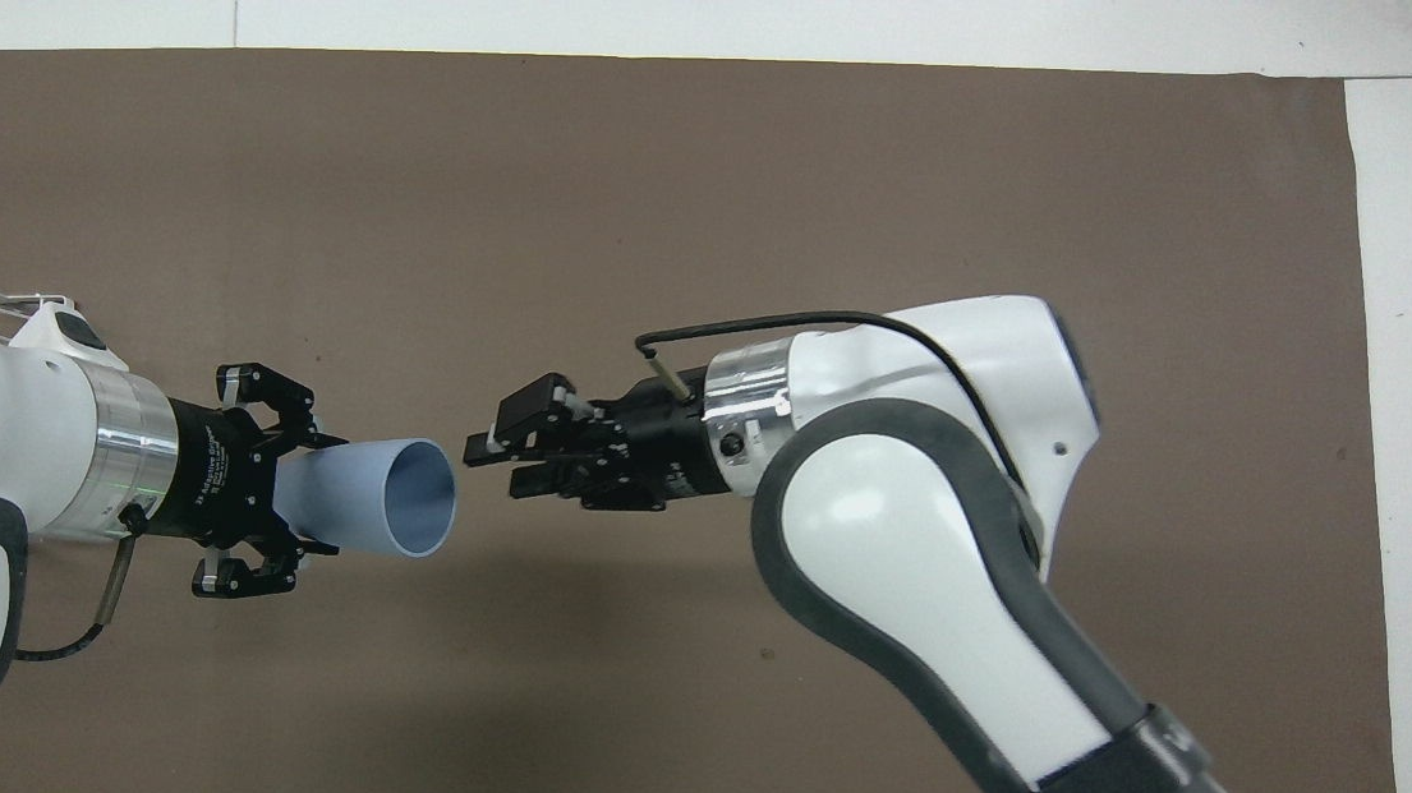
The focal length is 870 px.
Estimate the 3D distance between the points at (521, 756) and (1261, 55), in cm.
102.4
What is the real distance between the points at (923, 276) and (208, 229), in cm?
71.6
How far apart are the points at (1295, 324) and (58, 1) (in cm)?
129.7
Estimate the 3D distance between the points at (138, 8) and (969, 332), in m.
0.91
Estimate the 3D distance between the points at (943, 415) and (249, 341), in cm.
71.5
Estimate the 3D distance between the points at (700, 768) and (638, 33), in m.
0.73
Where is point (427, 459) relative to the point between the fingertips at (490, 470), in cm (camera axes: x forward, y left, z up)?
0.5, 4.4, 0.8
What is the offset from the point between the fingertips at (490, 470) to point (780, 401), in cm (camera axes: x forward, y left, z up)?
-14.9, -16.8, 3.7
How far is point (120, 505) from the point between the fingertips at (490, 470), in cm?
23.4
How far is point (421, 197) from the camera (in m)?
0.88
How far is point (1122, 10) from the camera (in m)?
0.90
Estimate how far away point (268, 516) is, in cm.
52.3
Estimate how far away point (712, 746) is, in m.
0.83
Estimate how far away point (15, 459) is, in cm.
36.1
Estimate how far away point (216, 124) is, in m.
0.88
